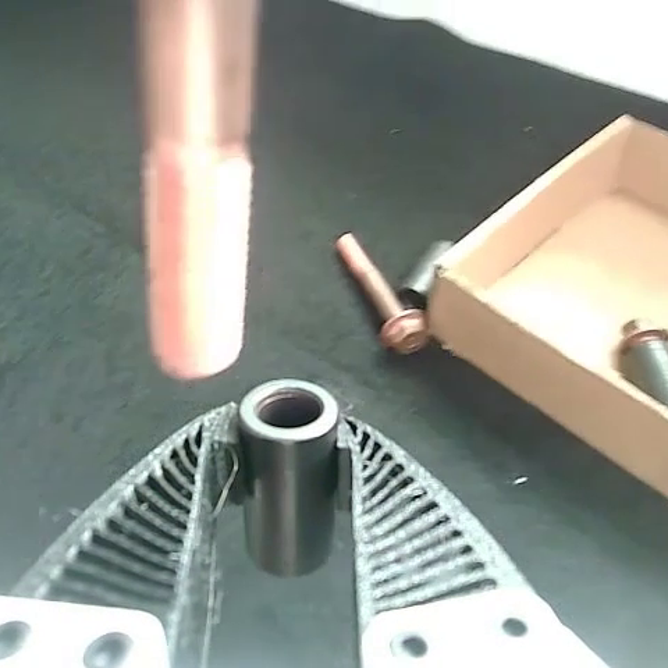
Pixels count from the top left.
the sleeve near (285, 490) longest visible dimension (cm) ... 4
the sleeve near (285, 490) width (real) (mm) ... 18
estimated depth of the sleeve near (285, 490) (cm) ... 12
